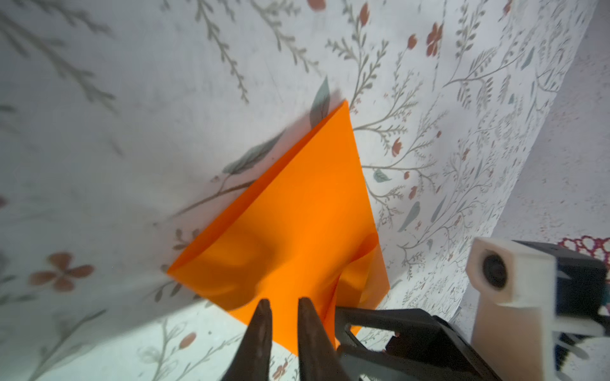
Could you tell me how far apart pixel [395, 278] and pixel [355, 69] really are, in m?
0.200 m
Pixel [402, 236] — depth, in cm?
19.4 cm
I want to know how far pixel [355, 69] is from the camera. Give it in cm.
9.9 cm
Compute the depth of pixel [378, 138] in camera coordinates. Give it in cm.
12.6 cm
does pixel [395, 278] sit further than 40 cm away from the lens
no
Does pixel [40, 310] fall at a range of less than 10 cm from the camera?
yes
